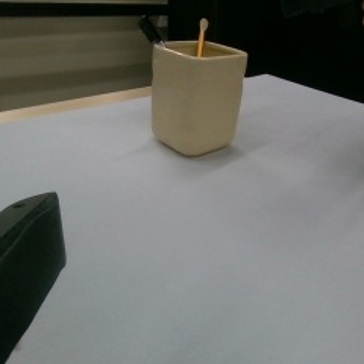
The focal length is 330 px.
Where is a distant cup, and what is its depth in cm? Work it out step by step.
Position in the image: (196, 98)
Opposite edges: (199, 58), (199, 155)
Size in pixels = 155 - 58 = 97 px
Real size ~ 10.4 cm
Depth = focal length * real size / size in pixels = 330 * 10.4 / 97 = 35.4 cm
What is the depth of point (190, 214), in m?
0.284
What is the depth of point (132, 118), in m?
0.455
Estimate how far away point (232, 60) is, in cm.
33.1
